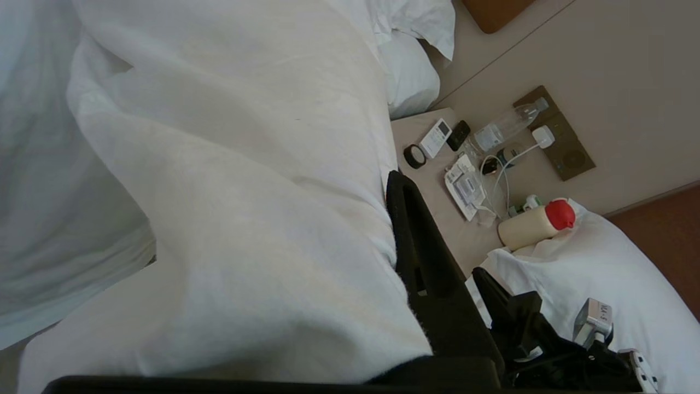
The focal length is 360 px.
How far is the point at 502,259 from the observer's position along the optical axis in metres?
0.716

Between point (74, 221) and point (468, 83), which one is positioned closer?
point (74, 221)

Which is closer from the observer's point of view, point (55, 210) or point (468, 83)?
point (55, 210)

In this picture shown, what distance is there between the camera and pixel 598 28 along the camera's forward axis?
2.854ft

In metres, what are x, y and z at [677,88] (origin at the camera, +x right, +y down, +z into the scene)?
(0.740, -0.252, 0.809)

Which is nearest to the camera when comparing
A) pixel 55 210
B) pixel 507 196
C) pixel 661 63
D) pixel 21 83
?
pixel 21 83

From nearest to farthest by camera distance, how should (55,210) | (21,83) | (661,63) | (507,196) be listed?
(21,83), (55,210), (661,63), (507,196)

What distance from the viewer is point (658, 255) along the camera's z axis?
2.871 ft

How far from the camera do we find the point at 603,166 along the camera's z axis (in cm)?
93.7

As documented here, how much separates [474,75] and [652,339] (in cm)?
78.8

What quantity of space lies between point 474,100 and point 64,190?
3.427 ft

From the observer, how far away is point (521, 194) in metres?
1.085

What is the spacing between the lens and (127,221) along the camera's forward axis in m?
0.443

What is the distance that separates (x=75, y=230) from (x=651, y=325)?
95.1cm

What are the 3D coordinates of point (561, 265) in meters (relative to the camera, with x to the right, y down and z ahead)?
(0.405, 0.126, 0.685)

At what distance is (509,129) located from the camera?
1045mm

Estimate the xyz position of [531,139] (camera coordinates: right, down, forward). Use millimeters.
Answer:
(519, -176, 1032)

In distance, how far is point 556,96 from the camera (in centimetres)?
96.4

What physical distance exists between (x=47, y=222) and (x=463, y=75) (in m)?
1.071

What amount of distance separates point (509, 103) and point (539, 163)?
194 mm

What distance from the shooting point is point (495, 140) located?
1041 mm

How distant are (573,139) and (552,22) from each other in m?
0.312

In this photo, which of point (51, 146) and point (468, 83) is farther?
point (468, 83)
